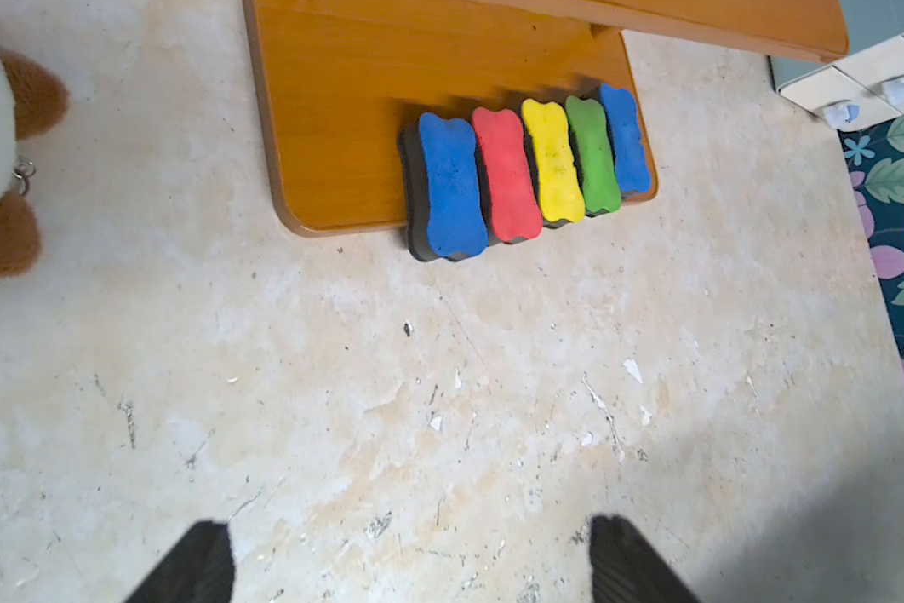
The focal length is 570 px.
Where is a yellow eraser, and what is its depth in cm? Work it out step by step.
Location: (541, 115)
Opposite edges: (542, 103), (565, 222)
Span in the image = √((565 − 542)² + (222 − 103)²) = 121 px
Physical span ≈ 6.9 cm
Depth = focal length × physical span / span in the image = 570 × 6.9 / 121 = 32.5 cm
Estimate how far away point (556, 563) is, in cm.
31.2
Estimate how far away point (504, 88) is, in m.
0.359
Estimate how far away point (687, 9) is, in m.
0.226
